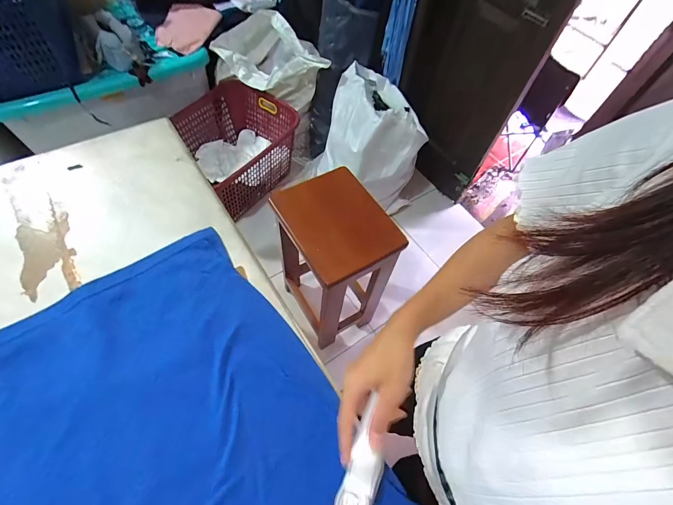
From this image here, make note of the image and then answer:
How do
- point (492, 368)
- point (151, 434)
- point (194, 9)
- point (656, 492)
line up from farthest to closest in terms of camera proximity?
point (194, 9), point (151, 434), point (492, 368), point (656, 492)

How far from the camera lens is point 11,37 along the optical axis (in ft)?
3.41

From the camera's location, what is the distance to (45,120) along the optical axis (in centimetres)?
123.2

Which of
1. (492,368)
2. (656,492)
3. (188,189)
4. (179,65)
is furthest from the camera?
(179,65)

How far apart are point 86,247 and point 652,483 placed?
606 millimetres

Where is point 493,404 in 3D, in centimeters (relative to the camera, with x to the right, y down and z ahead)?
(10.2, 9.9, 22.0)

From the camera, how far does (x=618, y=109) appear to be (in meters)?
1.24

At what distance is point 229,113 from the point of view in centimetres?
155.3

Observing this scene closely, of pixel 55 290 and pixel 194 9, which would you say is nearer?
pixel 55 290

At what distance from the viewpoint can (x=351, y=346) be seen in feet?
3.99

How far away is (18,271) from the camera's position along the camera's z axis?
17.90 inches

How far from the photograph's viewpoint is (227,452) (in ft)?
1.19

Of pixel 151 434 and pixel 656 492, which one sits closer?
pixel 656 492

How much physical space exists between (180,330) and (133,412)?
9.9 cm

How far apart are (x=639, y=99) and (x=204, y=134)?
1.71 metres

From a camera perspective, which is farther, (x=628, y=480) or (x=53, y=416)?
(x=53, y=416)

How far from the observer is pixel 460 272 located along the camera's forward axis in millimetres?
353

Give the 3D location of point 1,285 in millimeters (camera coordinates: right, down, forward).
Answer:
(-439, 43, 442)

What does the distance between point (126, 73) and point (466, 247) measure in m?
1.43

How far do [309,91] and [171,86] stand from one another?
552 mm

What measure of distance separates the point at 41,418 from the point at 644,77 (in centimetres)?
177.9

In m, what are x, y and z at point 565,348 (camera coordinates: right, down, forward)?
(0.124, 0.052, 0.183)

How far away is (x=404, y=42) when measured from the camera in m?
1.30
